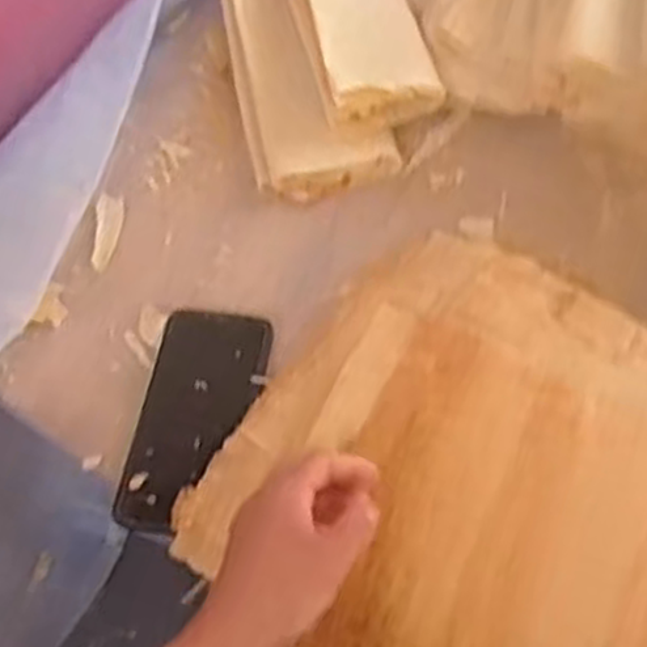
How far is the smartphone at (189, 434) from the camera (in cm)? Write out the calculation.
Edges: (225, 312), (161, 537)
Real size parallel to the image plane ~ 16.3 cm
Apparent size = sqrt((225 - 161)**2 + (537 - 312)**2) = 234 px
Focal length ~ 930 px
Distance = focal length * real size / apparent size = 930 * 16.3 / 234 = 64.8 cm
